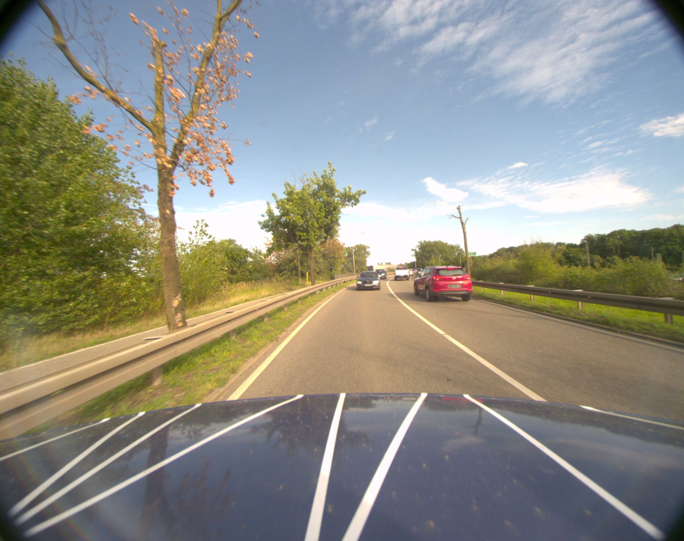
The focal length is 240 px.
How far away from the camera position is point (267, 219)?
1492 cm

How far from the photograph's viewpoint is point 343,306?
436 inches

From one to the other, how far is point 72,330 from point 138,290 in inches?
72.6

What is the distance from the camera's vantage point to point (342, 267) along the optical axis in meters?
39.0

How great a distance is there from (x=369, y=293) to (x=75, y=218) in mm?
13425

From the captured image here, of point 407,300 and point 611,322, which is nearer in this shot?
point 611,322

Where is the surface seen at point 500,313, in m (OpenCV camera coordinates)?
(5.62, 1.44, 8.60)

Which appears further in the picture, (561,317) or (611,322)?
(561,317)

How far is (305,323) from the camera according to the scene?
776 cm

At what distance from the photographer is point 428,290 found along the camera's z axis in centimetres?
1107

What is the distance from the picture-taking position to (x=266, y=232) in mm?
15568

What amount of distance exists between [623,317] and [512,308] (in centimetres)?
291

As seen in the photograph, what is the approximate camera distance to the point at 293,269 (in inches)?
1167

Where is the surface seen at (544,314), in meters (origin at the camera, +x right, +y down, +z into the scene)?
(6.35, 1.31, 7.59)

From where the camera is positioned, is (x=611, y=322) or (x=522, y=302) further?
(x=522, y=302)

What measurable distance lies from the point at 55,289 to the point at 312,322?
21.9 feet

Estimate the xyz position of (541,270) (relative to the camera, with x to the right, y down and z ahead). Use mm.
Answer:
(11340, -172, 13718)

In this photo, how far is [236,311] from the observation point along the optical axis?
447 inches

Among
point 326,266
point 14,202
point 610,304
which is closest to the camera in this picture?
point 14,202

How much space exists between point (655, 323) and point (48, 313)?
15309mm

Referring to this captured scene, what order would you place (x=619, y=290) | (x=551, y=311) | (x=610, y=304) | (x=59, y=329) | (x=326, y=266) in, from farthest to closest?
1. (x=326, y=266)
2. (x=619, y=290)
3. (x=551, y=311)
4. (x=59, y=329)
5. (x=610, y=304)

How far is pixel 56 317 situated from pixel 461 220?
18441 millimetres

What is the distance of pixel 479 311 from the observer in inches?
358
